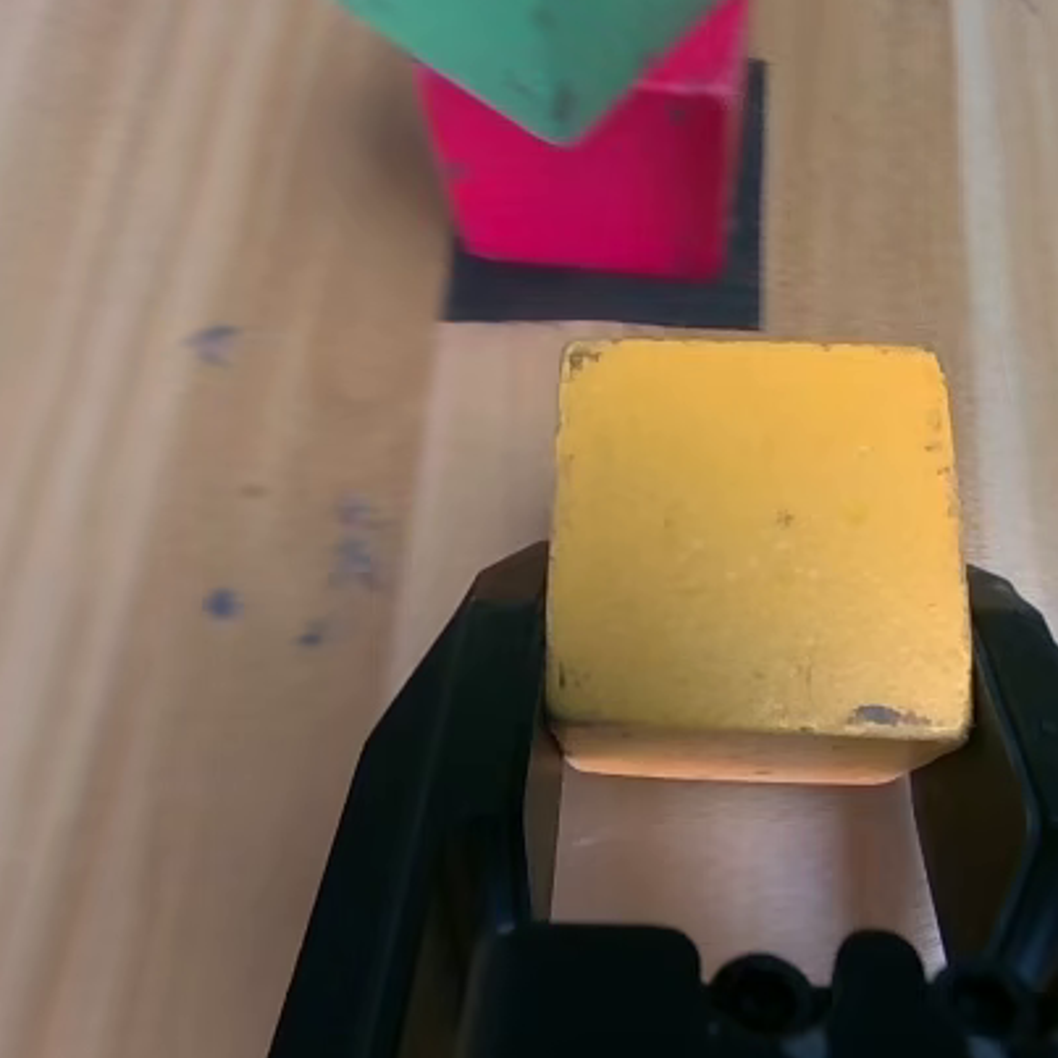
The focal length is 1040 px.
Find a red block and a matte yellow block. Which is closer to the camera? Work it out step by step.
Red block: at (631, 200), depth ~ 14.6 cm
Matte yellow block: at (760, 584), depth ~ 9.2 cm
Depths: 9.2 < 14.6
Answer: matte yellow block
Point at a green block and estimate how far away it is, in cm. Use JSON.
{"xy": [539, 3], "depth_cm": 10.3}
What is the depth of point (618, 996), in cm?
6.1
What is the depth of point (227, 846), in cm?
13.3
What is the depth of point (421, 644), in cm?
14.2
